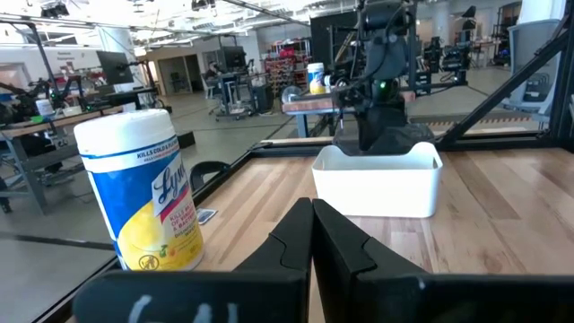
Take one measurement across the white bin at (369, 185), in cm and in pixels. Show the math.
Real size ≈ 17.8 cm
Edge pixels: (314, 180), (439, 180)
Size in the image = 439 - 314 = 125 px
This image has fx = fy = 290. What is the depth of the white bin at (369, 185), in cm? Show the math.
Depth = focal length · real size / size in the image = 290 · 17.8 / 125 = 41.3 cm
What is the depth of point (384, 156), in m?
0.539
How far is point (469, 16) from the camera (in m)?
3.781
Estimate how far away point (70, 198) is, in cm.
308.1
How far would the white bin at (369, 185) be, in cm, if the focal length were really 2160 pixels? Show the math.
Depth = focal length · real size / size in the image = 2160 · 17.8 / 125 = 307.6 cm
